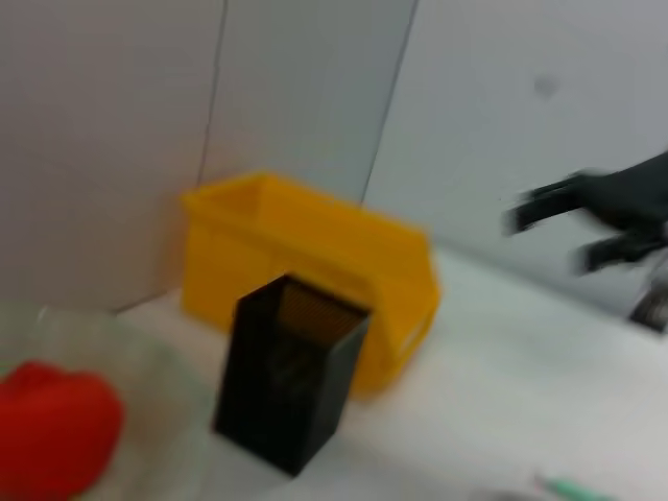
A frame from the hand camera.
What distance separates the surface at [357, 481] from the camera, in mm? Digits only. 447
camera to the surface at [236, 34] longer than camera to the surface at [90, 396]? Yes.
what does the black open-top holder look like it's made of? It looks like black mesh, probably metal.
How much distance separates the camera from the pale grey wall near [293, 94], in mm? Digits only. 698
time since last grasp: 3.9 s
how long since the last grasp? 3.9 s
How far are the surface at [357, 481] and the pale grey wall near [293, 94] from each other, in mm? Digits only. 422
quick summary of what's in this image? A blurry view of a white work surface with a yellow bin, a black open-top holder, a red object on a pale round item at the left, and a dark gripper at the right.
